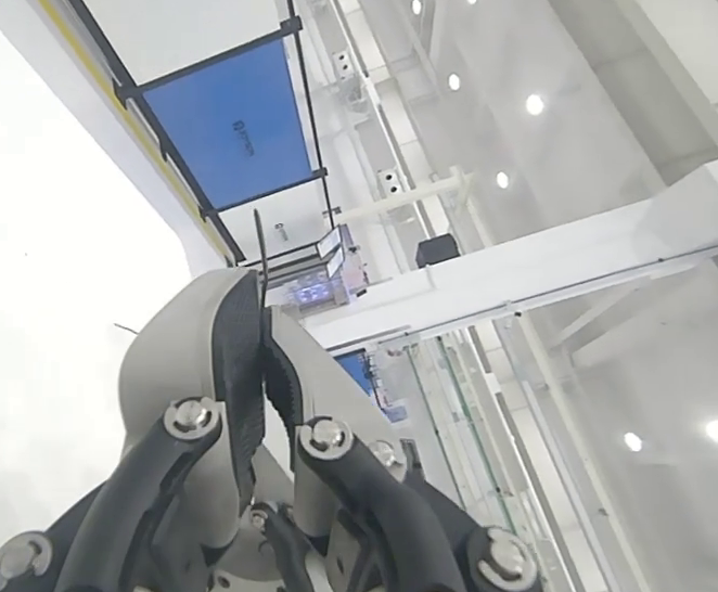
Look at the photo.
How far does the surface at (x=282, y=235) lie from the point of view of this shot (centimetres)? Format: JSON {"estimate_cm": 383.3}
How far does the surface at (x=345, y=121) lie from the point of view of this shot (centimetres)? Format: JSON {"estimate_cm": 571.5}
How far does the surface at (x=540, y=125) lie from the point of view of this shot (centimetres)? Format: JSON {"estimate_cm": 491.3}
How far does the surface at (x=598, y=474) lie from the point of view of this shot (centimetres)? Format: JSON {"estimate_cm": 540.5}
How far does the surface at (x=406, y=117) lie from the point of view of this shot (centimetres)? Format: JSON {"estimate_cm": 603.9}
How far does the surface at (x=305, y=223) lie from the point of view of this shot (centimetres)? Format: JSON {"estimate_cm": 378.3}
